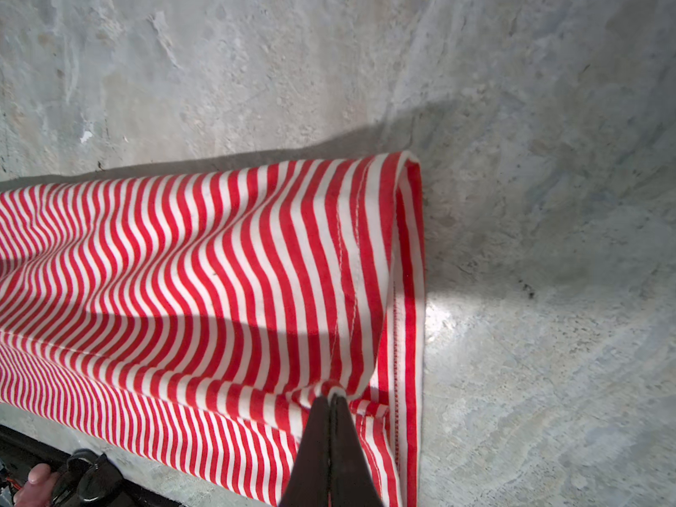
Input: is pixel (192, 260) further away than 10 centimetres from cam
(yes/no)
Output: Yes.
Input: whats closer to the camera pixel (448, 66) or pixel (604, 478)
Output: Pixel (448, 66).
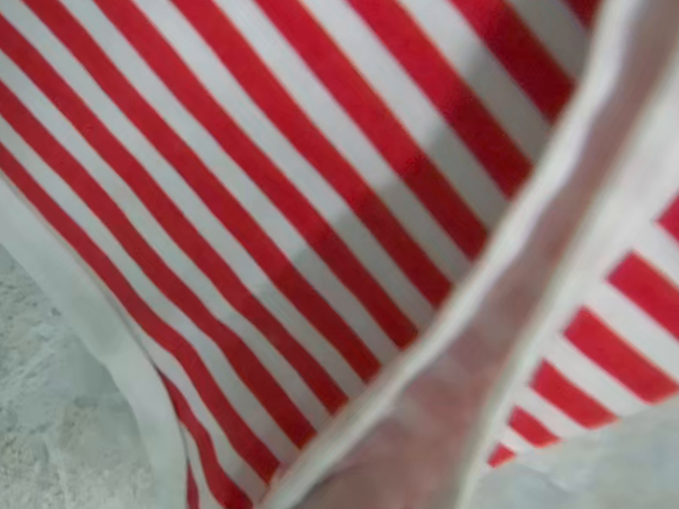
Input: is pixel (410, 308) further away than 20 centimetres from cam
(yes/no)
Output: No.
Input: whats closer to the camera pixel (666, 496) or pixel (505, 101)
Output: Pixel (505, 101).
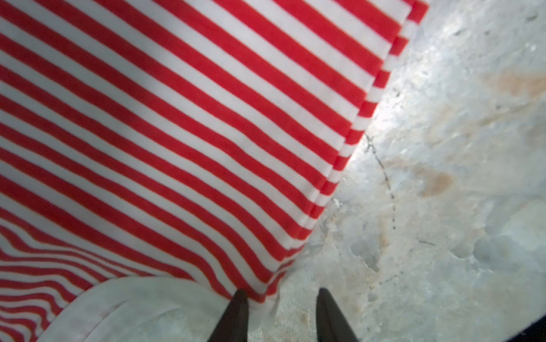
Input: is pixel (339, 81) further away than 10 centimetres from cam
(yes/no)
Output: No.
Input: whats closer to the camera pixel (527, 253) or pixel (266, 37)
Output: Pixel (266, 37).
